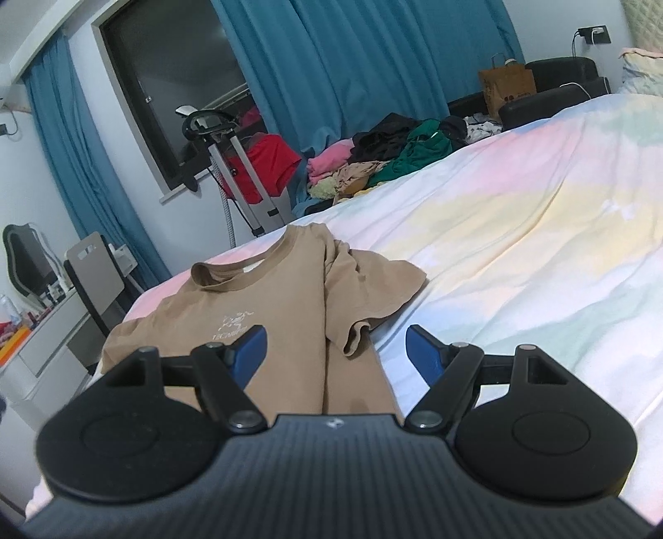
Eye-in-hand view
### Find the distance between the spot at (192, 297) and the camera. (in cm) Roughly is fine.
51 centimetres

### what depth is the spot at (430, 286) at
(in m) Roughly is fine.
0.32 metres

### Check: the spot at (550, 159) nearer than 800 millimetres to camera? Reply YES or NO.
YES

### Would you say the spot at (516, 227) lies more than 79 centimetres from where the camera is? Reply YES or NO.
NO

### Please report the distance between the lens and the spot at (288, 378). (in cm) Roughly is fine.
26 centimetres

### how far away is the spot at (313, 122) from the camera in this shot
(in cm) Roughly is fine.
145 centimetres

